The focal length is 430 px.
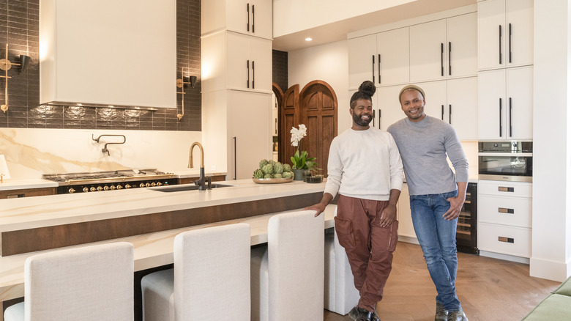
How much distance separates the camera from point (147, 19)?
4.96m

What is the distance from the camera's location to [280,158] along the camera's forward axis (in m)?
7.41

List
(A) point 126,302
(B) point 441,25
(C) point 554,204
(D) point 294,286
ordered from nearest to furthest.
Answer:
(A) point 126,302 → (D) point 294,286 → (C) point 554,204 → (B) point 441,25

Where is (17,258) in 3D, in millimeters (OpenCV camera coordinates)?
(-1296, 474, 2107)

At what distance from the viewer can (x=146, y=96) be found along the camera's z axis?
5020mm

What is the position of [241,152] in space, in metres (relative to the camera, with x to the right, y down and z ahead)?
(-0.59, -0.10, 5.90)

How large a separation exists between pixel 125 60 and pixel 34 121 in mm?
1176

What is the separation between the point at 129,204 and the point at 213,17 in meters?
3.96

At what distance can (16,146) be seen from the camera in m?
4.62

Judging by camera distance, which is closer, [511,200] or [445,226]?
[445,226]

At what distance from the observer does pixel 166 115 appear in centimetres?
580

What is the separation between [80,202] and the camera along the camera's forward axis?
2.72m

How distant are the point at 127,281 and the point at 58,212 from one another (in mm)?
773

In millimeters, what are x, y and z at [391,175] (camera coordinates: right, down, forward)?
(683, 97, 2809)

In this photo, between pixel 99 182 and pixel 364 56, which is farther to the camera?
pixel 364 56

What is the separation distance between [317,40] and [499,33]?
275cm

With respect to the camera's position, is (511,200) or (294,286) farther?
(511,200)

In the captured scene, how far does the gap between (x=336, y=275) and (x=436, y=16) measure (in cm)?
358

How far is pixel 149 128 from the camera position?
5.64 meters

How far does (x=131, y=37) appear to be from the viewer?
4.84 m

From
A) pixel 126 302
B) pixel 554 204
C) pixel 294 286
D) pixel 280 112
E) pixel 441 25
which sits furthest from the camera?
pixel 280 112

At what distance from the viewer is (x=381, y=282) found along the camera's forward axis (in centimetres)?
278

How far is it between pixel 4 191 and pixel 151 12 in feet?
8.04
